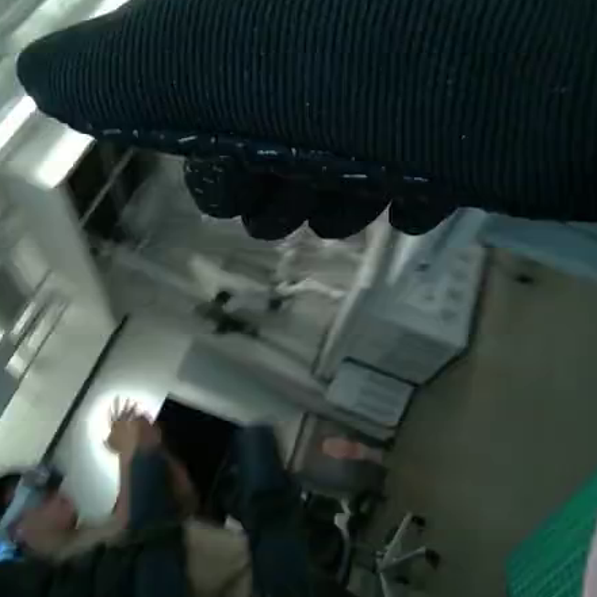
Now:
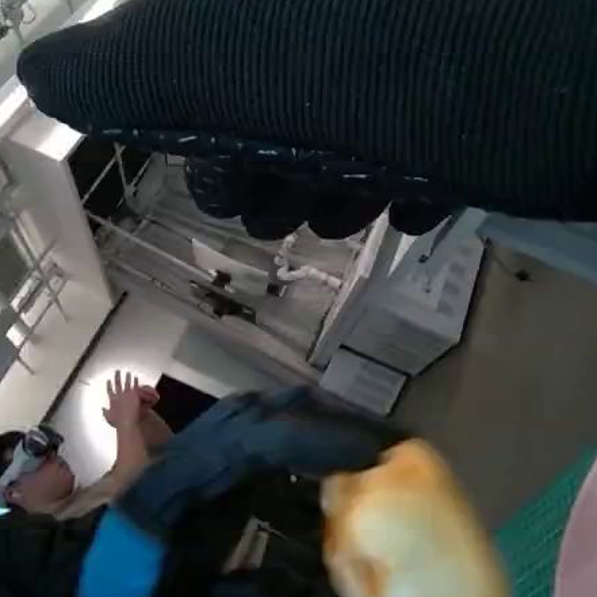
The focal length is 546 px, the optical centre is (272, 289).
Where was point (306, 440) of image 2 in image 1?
moved
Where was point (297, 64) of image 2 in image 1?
moved
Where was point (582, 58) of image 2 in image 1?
on the gripper
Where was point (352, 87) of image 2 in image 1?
moved
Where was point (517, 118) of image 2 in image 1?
on the gripper
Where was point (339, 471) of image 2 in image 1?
moved
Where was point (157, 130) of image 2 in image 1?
on the gripper
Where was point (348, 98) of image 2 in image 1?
moved
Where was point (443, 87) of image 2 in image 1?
on the gripper
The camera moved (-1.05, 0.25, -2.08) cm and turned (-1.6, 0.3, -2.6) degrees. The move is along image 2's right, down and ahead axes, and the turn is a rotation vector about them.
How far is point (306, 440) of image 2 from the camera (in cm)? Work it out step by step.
In image 1: it moved, so can't triangulate
Depth by eye ≈ 15.5 cm
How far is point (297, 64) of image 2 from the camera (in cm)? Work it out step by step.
In image 1: it moved, so can't triangulate
Depth by eye ≈ 8.4 cm
